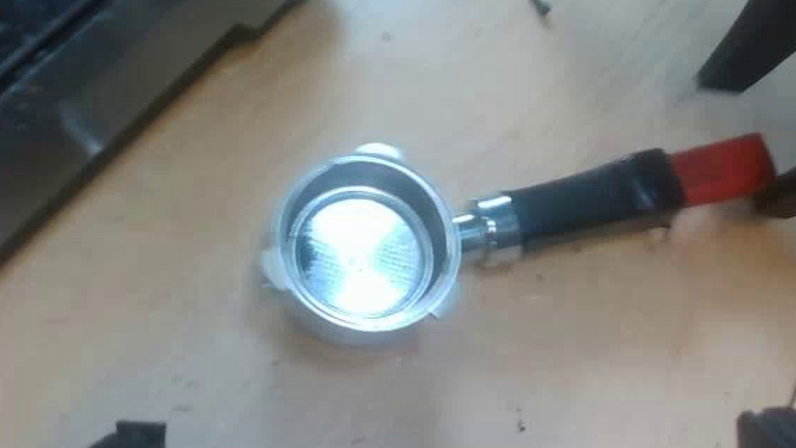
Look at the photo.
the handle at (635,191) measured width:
2cm
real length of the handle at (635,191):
6cm
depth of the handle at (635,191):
32cm
